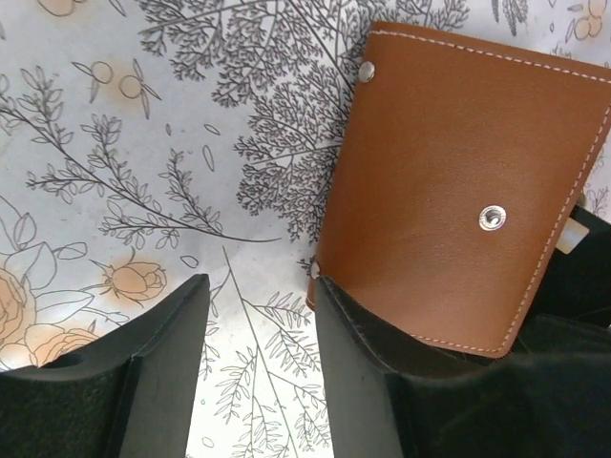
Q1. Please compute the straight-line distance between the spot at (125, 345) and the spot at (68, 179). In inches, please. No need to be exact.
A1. 3

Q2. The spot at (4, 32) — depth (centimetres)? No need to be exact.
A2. 11

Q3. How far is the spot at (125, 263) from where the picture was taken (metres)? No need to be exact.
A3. 0.14

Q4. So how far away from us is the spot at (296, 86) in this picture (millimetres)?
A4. 141

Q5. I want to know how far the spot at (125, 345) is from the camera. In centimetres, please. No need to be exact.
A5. 8

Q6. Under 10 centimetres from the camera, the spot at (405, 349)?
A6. Yes

